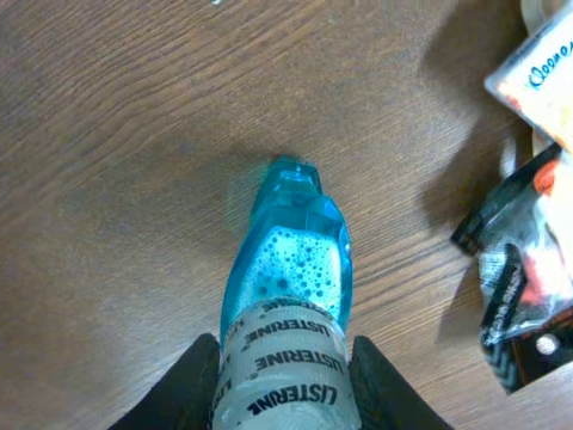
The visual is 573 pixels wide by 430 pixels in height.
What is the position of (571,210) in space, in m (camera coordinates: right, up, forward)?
(0.156, 0.002, 0.212)

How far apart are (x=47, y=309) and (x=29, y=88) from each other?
0.486 feet

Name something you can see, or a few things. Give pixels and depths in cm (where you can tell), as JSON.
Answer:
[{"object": "worktop", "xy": [82, 179], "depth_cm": 24.3}, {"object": "mouthwash bottle", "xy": [287, 275]}]

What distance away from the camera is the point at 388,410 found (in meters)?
0.062

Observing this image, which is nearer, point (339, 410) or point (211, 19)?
point (339, 410)

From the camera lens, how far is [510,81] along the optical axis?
0.183 meters

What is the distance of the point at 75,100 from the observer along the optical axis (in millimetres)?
231

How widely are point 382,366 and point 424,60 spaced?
0.191m

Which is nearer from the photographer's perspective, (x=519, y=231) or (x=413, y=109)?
(x=519, y=231)

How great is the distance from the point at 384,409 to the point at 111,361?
0.266 meters

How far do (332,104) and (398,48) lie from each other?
47mm

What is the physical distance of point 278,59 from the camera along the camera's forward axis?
220 millimetres

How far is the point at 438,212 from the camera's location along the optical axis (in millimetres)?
237

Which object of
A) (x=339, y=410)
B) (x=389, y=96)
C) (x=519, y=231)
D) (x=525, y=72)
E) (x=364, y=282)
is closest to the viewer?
(x=339, y=410)

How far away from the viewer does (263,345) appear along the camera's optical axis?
0.089 m

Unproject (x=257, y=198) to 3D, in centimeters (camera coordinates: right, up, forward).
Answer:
(-1.7, 0.9, 22.4)

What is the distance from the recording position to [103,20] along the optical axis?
219mm

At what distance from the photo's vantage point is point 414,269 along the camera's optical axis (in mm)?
247
